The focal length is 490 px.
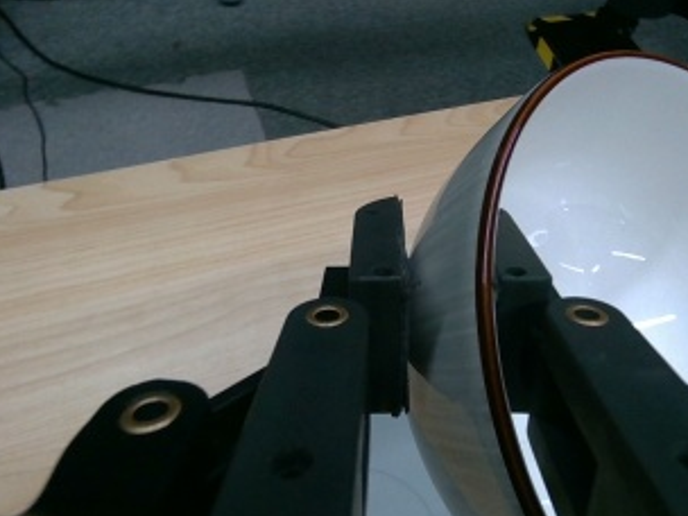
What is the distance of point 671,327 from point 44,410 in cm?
30.2

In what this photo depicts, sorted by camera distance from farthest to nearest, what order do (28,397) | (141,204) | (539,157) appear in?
1. (141,204)
2. (28,397)
3. (539,157)

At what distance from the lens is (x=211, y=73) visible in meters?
1.43

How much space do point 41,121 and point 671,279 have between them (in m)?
1.50

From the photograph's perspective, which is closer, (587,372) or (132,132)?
(587,372)

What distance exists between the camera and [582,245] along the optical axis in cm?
16.1

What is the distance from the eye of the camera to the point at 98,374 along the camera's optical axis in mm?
289

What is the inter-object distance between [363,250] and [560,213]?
9.5cm

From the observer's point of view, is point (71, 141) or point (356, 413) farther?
point (71, 141)

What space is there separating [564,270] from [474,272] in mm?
97

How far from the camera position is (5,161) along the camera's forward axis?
1.27 meters

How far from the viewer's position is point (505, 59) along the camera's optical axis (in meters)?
1.54

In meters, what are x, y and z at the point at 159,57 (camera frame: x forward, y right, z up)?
(1.450, -0.516, 0.567)

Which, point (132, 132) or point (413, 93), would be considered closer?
point (132, 132)

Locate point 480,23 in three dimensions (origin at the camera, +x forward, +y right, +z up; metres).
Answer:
(1.628, 0.467, 0.799)

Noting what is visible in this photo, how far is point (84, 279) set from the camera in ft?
1.04

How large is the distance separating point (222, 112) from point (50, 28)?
0.57 m

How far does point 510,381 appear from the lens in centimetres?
8.4

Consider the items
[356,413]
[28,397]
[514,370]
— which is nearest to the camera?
[356,413]

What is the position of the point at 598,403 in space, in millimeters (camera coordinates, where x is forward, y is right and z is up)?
(57, 31, -18)

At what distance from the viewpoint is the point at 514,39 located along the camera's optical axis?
1.60 metres

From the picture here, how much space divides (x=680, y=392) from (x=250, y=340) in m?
0.27

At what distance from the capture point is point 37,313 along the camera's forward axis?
0.31 metres
